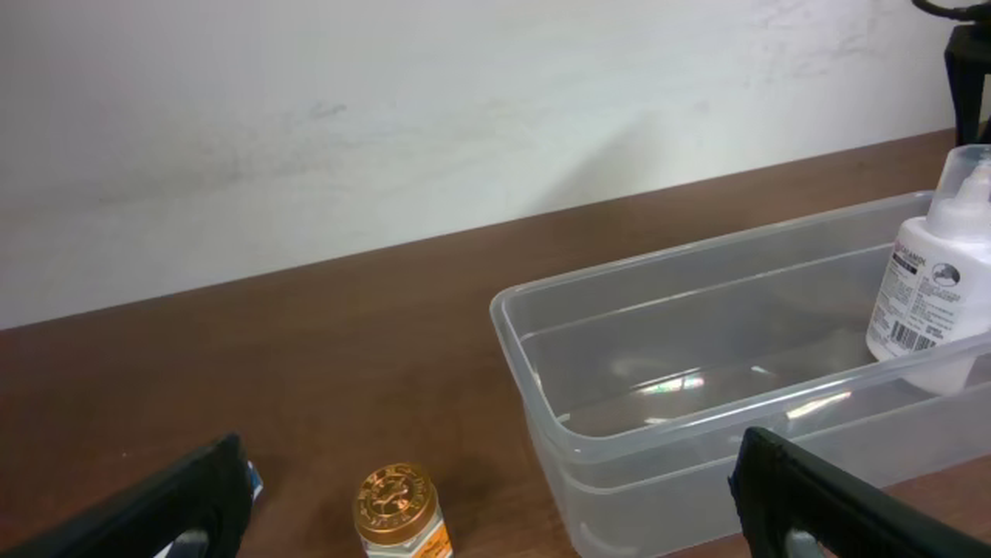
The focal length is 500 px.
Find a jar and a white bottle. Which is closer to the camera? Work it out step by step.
Jar: at (400, 527), depth ≈ 22.7 cm
White bottle: at (934, 296), depth ≈ 26.8 cm
Compare the depths: 22.7 < 26.8
Closer: jar
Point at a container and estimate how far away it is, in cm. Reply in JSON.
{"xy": [686, 343], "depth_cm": 34.2}
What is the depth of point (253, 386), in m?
0.415
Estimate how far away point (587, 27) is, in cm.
56.3
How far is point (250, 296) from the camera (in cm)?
55.7
